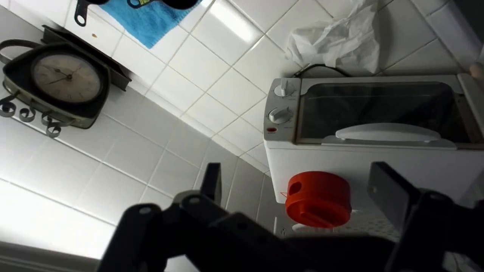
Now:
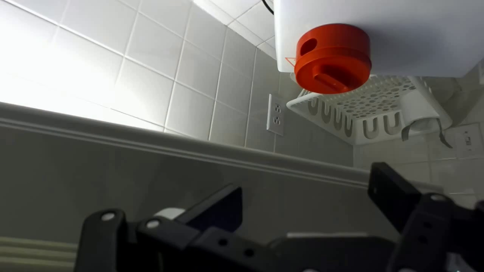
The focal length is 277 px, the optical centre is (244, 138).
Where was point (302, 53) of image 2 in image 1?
[291, 193]
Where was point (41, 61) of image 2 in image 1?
[81, 190]
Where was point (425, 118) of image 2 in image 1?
hidden
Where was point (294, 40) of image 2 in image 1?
[285, 179]
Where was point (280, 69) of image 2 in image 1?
[277, 200]
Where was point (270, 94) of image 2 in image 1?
[275, 217]
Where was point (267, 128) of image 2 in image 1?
hidden
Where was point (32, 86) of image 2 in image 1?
[68, 211]
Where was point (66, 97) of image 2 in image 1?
[92, 220]
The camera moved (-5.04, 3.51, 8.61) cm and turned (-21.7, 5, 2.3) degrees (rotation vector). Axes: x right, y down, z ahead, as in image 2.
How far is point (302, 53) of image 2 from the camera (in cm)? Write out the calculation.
Match in image 1: (291, 193)
Lens distortion: small
Corrected for the turn = (291, 193) rotated by (21.7, -5, -2.3) degrees = (266, 85)
Shift in x = 266 - 302 = -36 px
Pixels from centre = 266 - 244 = 22 px
Depth = (focal length × move right - pixels from centre × move ahead) / shift = (277 × (-5.04) - 22 × 8.61) / (-36) = (-1396.08 - 189.42) / (-36) = -1585.5 / (-36) = 44.0 cm
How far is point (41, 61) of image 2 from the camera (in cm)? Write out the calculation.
Match in image 1: (81, 190)
Lens distortion: small
Corrected for the turn = (81, 190) rotated by (21.7, -5, -2.3) degrees = (47, 91)
Shift in y = 91 - 61 = 30 px
Pixels from centre = 91 - 138 = -47 px
Depth = (focal length × move down - pixels from centre × move ahead) / shift = (277 × 3.51 - (-47) × 8.61) / 30 = (972.27 - (-404.67)) / 30 = 1376.94 / 30 = 45.9 cm
